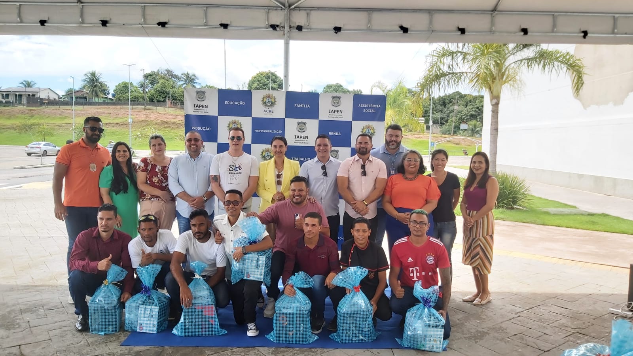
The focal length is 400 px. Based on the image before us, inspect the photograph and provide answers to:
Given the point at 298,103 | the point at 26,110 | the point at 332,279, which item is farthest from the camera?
the point at 26,110

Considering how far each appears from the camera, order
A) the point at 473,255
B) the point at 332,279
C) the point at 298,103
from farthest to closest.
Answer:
the point at 298,103
the point at 473,255
the point at 332,279

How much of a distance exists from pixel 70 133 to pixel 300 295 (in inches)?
1797

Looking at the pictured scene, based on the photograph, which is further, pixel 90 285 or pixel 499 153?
pixel 499 153

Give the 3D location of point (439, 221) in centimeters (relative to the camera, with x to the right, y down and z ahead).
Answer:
(131, 46, 427)

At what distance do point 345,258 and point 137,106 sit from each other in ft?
183

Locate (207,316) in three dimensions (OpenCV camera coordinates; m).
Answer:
(-0.93, 1.18, 3.41)

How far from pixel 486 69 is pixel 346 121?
6.88m

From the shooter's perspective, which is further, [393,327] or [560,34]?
[560,34]

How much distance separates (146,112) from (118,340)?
51160 millimetres

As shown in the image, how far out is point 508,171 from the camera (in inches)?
776

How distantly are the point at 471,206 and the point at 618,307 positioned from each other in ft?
6.00

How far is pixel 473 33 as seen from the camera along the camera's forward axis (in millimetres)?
4938

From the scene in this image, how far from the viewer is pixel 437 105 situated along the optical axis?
5188 centimetres

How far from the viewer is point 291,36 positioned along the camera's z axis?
494 cm

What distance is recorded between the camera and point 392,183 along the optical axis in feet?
13.7

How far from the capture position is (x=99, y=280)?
3.63m

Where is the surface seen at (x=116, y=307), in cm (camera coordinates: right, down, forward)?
(-172, 112, 346)

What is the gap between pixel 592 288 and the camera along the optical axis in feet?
15.8

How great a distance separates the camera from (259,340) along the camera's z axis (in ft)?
11.0

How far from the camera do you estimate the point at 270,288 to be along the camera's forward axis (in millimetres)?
3887

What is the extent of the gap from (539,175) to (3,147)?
43515 mm

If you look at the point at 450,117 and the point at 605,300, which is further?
the point at 450,117
